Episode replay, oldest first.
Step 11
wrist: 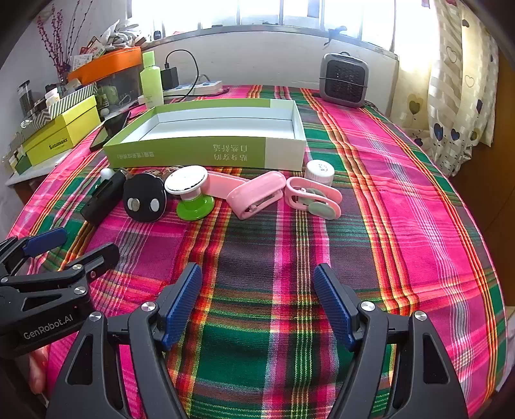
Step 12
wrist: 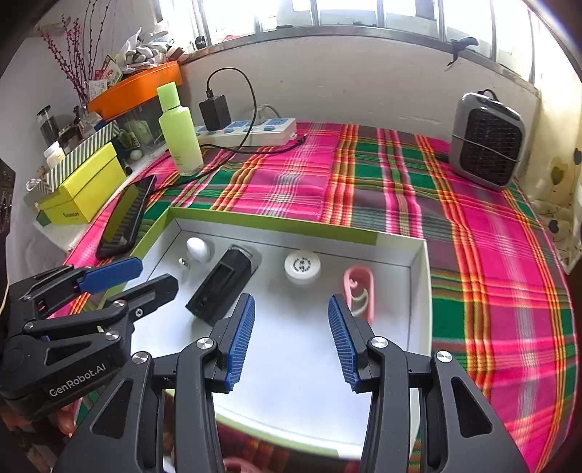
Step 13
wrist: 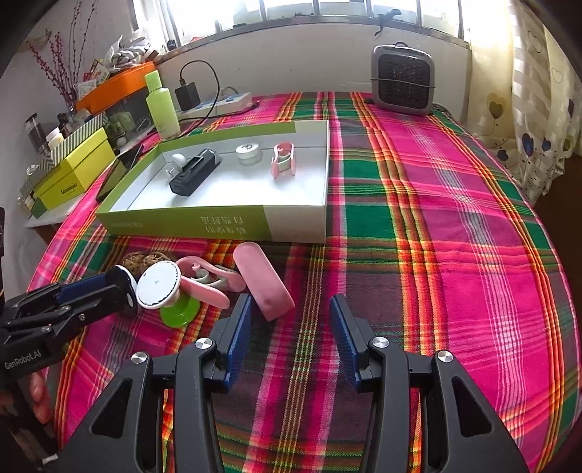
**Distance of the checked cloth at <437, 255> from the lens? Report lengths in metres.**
0.137 m

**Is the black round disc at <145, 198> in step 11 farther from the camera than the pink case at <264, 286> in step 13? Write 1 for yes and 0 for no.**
1

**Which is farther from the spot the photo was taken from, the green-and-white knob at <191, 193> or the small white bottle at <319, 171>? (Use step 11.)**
The small white bottle

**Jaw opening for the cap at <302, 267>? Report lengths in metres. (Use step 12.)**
0.027 m

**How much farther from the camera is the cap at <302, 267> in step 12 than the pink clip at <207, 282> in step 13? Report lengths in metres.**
0.028 m

